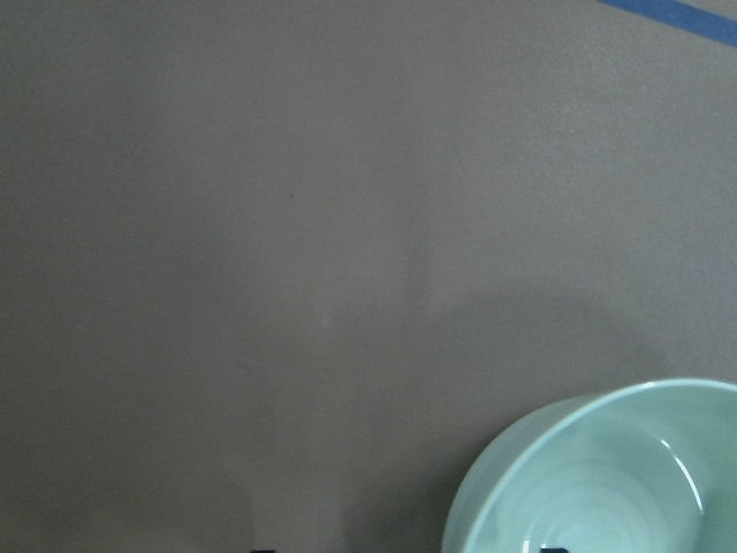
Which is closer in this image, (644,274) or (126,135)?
(126,135)

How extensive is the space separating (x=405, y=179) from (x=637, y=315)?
9.3cm

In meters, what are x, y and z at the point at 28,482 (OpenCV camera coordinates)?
(-0.101, 0.060, 0.158)

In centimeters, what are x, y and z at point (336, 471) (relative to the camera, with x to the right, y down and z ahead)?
(-1.0, 6.1, 16.9)

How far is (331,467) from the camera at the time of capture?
0.169 meters

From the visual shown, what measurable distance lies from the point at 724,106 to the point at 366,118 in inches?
5.24

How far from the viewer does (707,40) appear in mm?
197

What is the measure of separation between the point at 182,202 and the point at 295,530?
0.355 feet

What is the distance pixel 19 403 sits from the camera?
0.158m

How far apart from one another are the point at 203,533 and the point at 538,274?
13.5 centimetres

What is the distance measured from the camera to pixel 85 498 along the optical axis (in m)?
0.160

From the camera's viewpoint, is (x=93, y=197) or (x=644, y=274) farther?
(x=644, y=274)

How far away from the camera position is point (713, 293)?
0.190 m

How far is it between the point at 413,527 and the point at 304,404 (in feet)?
0.175

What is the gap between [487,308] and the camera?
0.179 m

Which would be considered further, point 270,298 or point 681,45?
point 681,45

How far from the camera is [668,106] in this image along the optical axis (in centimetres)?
19.3

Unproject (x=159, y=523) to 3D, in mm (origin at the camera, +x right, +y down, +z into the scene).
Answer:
(-63, 74, 162)

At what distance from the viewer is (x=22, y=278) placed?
160 mm

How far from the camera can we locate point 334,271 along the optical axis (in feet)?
0.567

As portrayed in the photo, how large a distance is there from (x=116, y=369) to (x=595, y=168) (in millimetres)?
171
